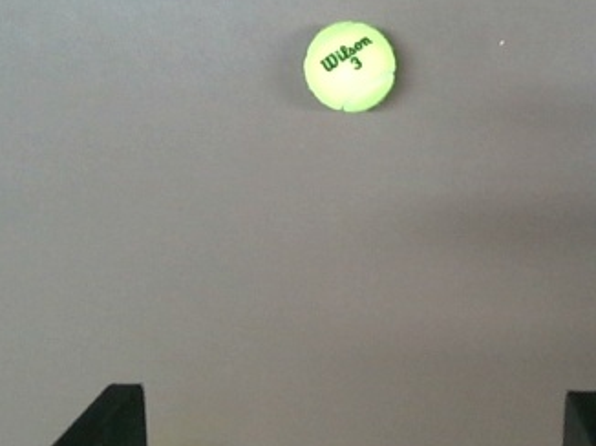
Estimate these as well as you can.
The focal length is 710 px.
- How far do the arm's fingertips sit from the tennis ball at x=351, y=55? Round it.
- 38 centimeters.
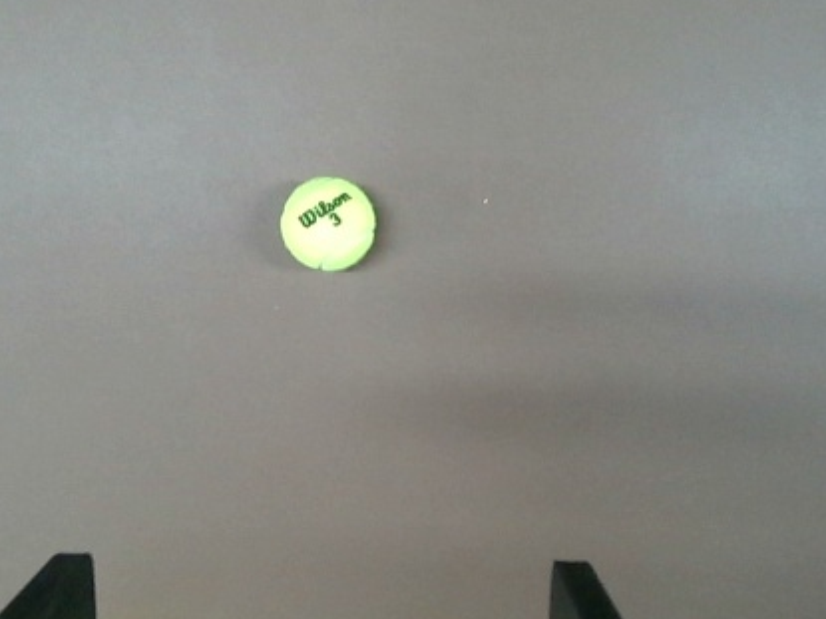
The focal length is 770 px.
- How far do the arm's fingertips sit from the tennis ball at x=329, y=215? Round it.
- 40 centimeters.
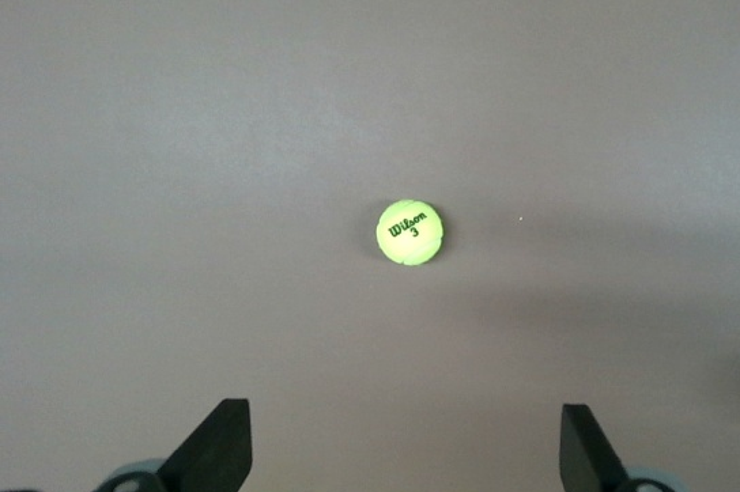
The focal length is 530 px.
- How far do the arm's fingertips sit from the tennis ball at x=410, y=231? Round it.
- 37 centimeters.
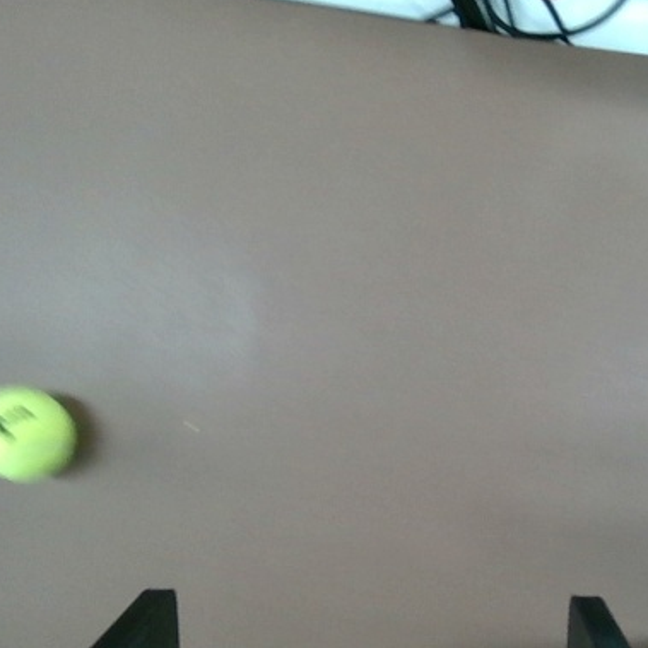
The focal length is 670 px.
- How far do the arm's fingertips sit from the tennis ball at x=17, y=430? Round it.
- 42 centimeters.
